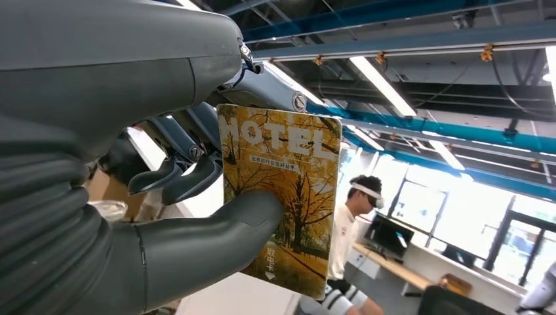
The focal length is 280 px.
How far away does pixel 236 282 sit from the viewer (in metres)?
0.396
